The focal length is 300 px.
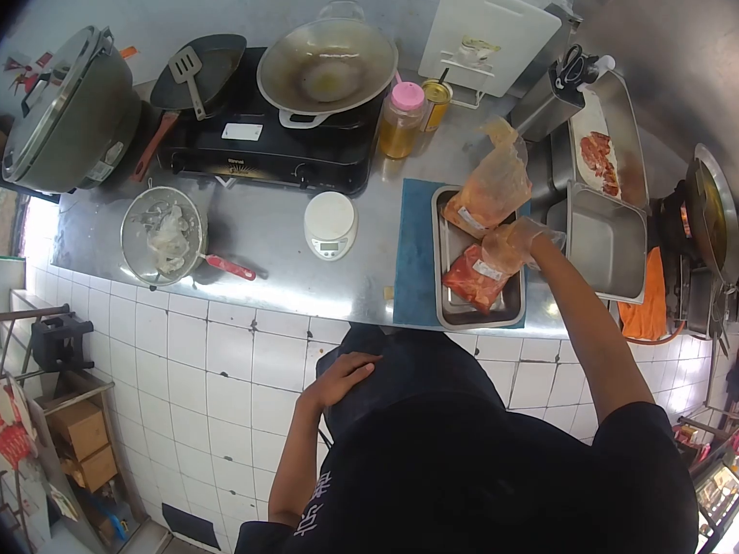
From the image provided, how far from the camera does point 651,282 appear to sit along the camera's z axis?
67.5 cm

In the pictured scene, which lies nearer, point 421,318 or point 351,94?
point 351,94

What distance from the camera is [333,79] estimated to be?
0.532m

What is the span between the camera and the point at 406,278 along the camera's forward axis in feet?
2.168

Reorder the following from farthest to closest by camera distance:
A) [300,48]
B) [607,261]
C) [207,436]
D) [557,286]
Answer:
[207,436]
[607,261]
[300,48]
[557,286]

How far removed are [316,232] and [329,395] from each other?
1.133 ft

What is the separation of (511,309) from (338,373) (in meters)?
0.411

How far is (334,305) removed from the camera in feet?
2.193

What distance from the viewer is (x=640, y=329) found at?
668 mm

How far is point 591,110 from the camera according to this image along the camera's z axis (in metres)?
0.665

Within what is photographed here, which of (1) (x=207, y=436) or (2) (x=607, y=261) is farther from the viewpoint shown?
(1) (x=207, y=436)

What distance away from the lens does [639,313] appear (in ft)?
2.180

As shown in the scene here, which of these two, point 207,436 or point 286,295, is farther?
point 207,436

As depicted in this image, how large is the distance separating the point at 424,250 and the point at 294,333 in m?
1.050

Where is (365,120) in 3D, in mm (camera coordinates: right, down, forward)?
(-12, -327, 563)

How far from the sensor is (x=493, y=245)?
577mm

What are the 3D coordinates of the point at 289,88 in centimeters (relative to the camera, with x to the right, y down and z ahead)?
(-16.8, -38.4, 50.2)

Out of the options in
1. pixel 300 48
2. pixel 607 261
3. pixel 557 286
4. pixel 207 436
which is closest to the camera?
pixel 557 286

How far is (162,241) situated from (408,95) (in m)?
0.572

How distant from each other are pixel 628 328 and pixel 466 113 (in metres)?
0.858

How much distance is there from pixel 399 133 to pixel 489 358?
52.26 inches

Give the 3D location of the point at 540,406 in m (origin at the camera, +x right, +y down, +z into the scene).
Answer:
(1.032, 0.793, 1.466)

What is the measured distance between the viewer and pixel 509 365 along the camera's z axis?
148.2cm
